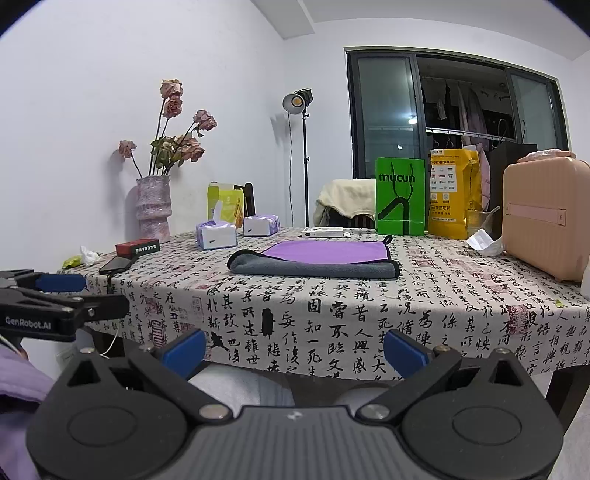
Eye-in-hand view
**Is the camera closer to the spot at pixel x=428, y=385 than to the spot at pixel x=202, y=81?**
Yes.

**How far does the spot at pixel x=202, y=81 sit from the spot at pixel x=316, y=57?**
148.0 cm.

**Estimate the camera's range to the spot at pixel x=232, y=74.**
137.1 cm.

